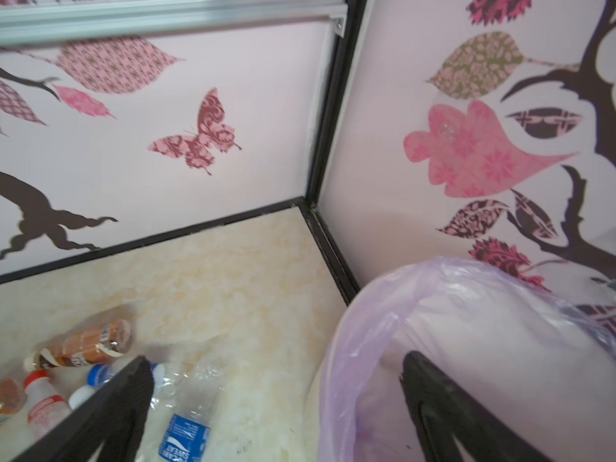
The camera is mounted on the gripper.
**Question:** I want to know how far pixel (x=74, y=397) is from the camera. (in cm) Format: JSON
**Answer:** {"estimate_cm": 37.3}

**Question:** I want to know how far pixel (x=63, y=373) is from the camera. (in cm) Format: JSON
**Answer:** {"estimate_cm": 41.4}

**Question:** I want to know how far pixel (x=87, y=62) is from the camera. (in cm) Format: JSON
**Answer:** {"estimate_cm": 32.9}

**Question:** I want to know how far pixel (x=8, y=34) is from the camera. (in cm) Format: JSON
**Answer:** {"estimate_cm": 25.0}

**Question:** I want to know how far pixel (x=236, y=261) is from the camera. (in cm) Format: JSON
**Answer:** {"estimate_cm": 58.3}

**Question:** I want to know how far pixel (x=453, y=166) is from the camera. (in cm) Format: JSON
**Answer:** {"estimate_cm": 34.8}

